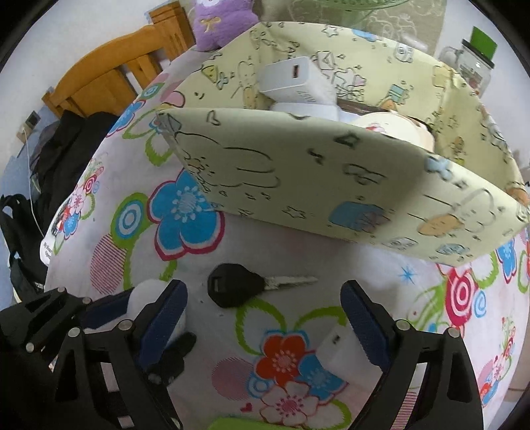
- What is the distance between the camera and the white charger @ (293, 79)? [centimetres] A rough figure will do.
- 12 centimeters
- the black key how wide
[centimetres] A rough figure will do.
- 4 centimeters
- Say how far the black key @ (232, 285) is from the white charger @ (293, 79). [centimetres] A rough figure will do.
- 15 centimeters
